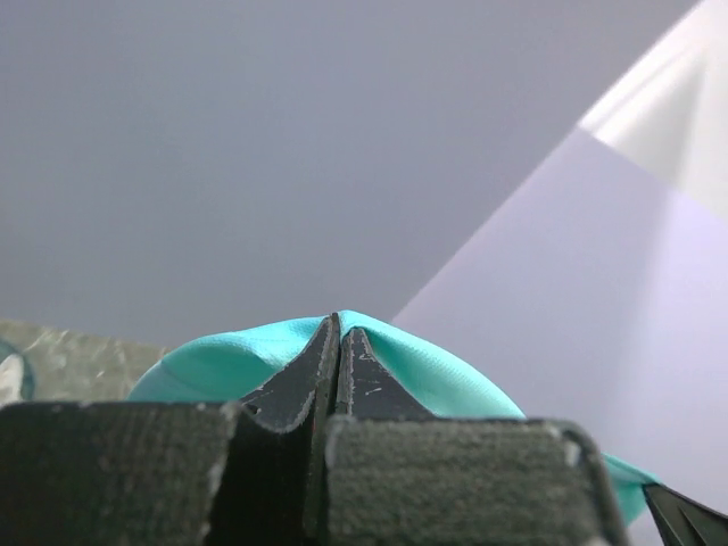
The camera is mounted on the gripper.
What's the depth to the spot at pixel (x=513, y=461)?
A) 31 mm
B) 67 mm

A

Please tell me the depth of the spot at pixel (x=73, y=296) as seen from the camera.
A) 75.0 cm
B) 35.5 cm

A

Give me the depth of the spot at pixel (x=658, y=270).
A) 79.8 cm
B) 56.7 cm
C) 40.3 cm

A

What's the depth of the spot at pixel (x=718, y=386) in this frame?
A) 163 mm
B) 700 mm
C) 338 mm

B

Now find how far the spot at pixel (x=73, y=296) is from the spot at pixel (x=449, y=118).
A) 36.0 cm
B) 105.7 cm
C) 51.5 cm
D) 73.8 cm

D

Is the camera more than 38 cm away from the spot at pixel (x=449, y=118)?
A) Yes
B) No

A

